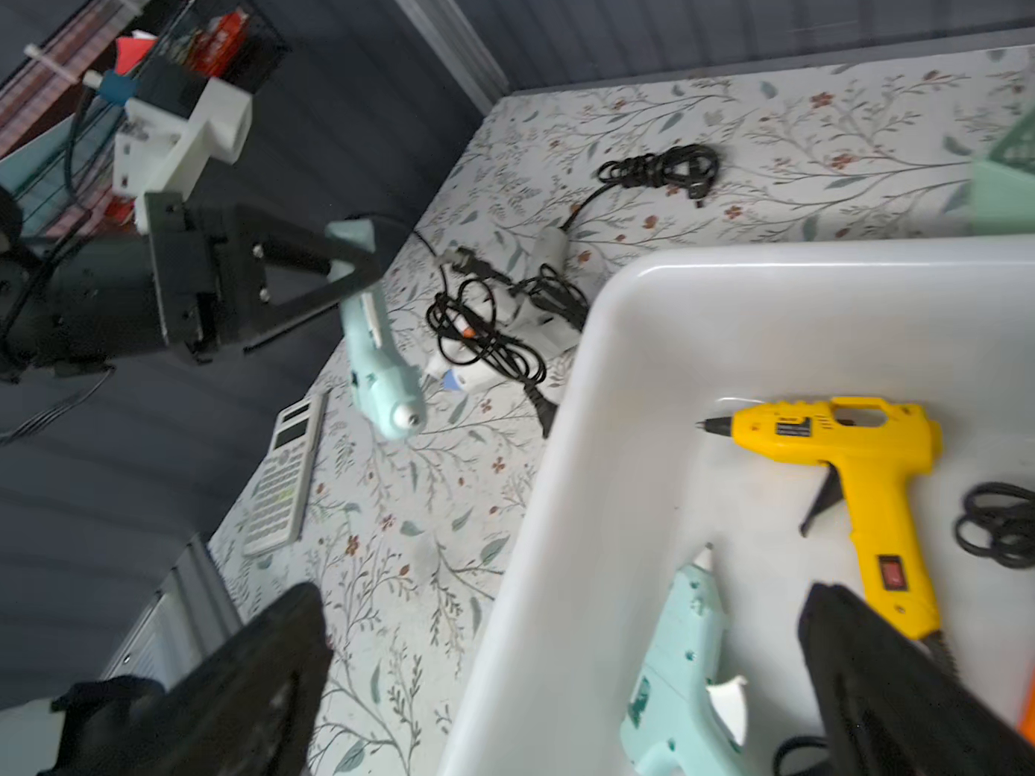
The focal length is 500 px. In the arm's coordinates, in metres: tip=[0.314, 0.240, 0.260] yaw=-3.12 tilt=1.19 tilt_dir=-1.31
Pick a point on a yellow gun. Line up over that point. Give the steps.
Yellow gun: pixel (854, 443)
Where the gripper would land: (810, 695)
Error right in the image ~ 0.057 m
Error up in the image ~ 0.105 m
Image right, in the arm's axes = (cos(yaw), sin(yaw)) = (cos(-3.12), sin(-3.12)) = (-1.000, -0.022)
Image up, in the arm's axes = (-sin(yaw), cos(yaw)) = (0.022, -1.000)
Move = error right * image right + error up * image up = 0.057 * (-1.000, -0.022) + 0.105 * (0.022, -1.000) = (-0.055, -0.106) m
Target = tip + move = (0.314, 0.240) + (-0.055, -0.106) = (0.259, 0.134) m
Distance to move = sqrt((-0.055)**2 + (-0.106)**2) = 0.119 m
Lined up before moving (within 0.02 m)? 0.119 >= 0.02, so no
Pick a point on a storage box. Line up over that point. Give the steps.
Storage box: pixel (810, 256)
Where the gripper would land: (810, 695)
Error right in the image ~ 0.063 m
Error up in the image ~ 0.158 m
Image right, in the arm's axes = (cos(yaw), sin(yaw)) = (cos(-3.12), sin(-3.12)) = (-1.000, -0.022)
Image up, in the arm's axes = (-sin(yaw), cos(yaw)) = (0.022, -1.000)
Move = error right * image right + error up * image up = 0.063 * (-1.000, -0.022) + 0.158 * (0.022, -1.000) = (-0.060, -0.159) m
Target = tip + move = (0.314, 0.240) + (-0.060, -0.159) = (0.254, 0.081) m
Distance to move = sqrt((-0.060)**2 + (-0.159)**2) = 0.170 m
Lined up before moving (within 0.02 m)? 0.170 >= 0.02, so no
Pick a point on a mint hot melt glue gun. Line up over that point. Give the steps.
Mint hot melt glue gun: pixel (376, 358)
Where the gripper would land: (810, 695)
Error right in the image ~ -0.160 m
Error up in the image ~ 0.137 m
Image right, in the arm's axes = (cos(yaw), sin(yaw)) = (cos(-3.12), sin(-3.12)) = (-1.000, -0.022)
Image up, in the arm's axes = (-sin(yaw), cos(yaw)) = (0.022, -1.000)
Move = error right * image right + error up * image up = -0.160 * (-1.000, -0.022) + 0.137 * (0.022, -1.000) = (0.163, -0.133) m
Target = tip + move = (0.314, 0.240) + (0.163, -0.133) = (0.477, 0.107) m
Distance to move = sqrt(0.163**2 + (-0.133)**2) = 0.210 m
Lined up before moving (within 0.02 m)? 0.210 >= 0.02, so no
